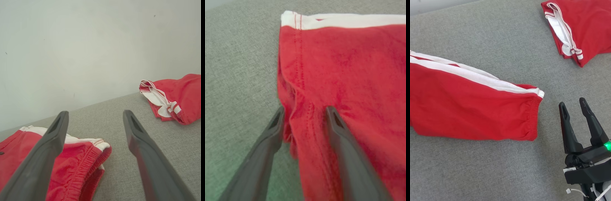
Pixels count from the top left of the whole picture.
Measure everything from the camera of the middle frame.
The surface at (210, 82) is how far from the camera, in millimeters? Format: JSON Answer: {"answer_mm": 106}
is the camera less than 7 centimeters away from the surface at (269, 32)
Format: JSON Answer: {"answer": false}
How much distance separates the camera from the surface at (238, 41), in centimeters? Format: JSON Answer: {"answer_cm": 12.8}
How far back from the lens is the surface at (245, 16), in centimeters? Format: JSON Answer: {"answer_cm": 14.7}
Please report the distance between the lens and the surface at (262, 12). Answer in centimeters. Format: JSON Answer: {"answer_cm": 15.2}
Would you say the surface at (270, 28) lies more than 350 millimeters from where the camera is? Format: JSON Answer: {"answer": false}
